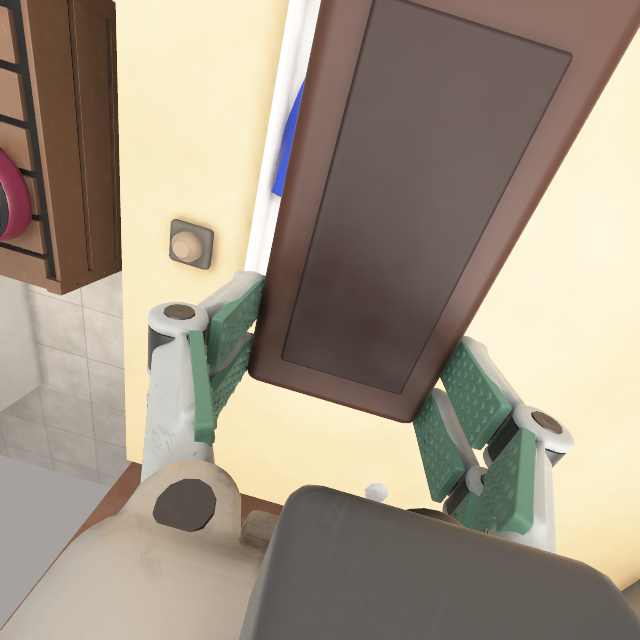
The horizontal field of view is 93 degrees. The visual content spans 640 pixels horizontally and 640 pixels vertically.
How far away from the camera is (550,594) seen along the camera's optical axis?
24 millimetres

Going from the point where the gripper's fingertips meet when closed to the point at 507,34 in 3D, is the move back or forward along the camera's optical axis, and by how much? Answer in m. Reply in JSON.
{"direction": "back", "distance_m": 0.055}

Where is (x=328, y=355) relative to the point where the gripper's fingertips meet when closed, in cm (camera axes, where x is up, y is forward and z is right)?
(0.5, -0.7, -0.7)

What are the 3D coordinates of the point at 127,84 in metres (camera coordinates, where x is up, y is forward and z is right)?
(0.336, 0.435, -0.275)

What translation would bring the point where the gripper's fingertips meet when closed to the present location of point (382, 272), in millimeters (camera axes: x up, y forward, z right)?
(37, -25, 12)

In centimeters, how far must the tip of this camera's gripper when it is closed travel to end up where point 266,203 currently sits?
38.7

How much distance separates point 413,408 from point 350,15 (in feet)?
0.456

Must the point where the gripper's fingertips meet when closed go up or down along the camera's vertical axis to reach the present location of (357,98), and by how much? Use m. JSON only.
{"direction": "up", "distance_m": 0.084}

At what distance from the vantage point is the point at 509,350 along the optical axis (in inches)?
21.44

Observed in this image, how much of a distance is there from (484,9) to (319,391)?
13.6cm

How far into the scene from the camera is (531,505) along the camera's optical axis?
0.204 feet

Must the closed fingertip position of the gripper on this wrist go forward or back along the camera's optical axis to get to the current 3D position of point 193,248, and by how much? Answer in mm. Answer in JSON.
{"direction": "forward", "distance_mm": 357}

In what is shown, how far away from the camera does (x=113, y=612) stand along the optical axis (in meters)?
0.032

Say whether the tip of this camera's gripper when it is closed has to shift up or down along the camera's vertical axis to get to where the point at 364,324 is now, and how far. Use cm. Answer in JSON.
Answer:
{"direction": "up", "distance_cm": 1.8}

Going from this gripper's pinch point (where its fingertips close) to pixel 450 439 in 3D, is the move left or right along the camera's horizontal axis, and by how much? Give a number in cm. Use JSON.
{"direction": "right", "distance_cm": 4.0}

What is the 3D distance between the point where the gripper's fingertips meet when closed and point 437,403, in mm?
45

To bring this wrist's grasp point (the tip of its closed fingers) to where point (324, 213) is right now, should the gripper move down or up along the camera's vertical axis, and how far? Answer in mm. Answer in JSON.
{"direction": "up", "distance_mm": 55}

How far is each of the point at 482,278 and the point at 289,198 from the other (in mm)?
74

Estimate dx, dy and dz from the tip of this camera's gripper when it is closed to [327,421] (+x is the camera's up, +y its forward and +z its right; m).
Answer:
(-0.203, 0.532, 0.006)

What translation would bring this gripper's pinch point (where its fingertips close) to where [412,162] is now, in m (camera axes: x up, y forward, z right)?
(0.068, -0.041, 0.018)
